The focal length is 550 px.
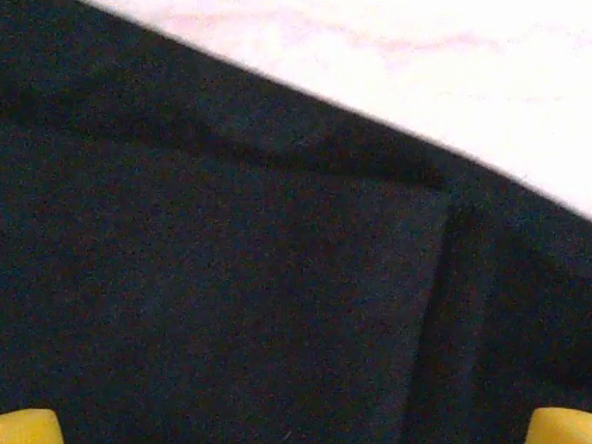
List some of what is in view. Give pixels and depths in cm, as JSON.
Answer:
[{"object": "dark cloth", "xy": [199, 314], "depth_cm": 12.3}]

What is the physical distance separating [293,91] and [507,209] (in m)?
0.056

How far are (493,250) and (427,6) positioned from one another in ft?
0.193

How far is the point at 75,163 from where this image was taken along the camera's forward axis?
4.77 inches

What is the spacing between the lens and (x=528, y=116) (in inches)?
5.19

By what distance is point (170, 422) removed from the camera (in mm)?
123

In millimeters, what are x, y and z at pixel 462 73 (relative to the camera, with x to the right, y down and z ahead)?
(39, -35, 130)

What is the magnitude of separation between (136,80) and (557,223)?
103 mm

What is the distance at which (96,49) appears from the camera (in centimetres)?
12.2

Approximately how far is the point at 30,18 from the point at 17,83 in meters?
0.015

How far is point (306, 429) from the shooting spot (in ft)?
0.406

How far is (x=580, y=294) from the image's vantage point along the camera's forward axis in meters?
0.130

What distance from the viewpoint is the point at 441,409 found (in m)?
0.127

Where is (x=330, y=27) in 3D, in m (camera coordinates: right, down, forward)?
(0.008, -0.045, 0.127)

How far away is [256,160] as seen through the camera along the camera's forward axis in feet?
0.408
